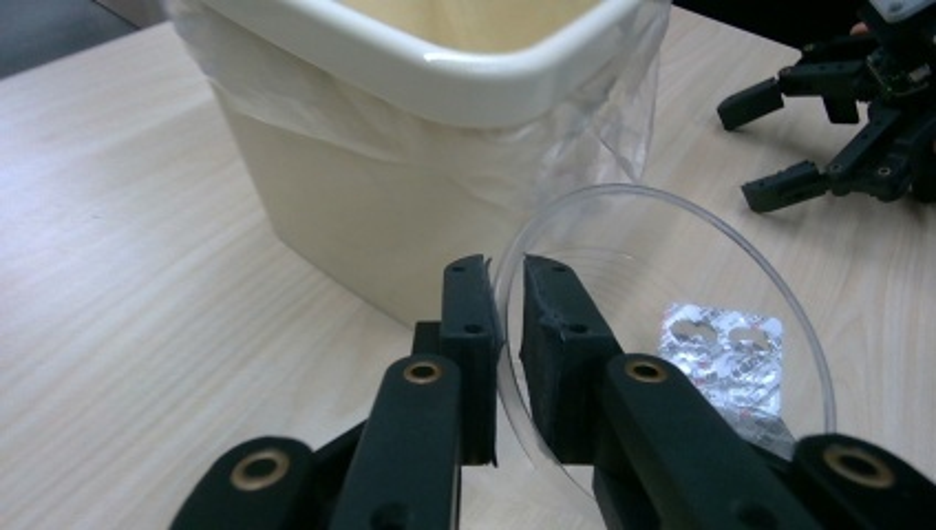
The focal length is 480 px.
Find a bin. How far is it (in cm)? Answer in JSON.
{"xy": [427, 113], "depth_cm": 12.3}
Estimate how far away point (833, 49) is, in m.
0.316
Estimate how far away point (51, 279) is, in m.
0.237
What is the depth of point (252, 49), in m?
0.145
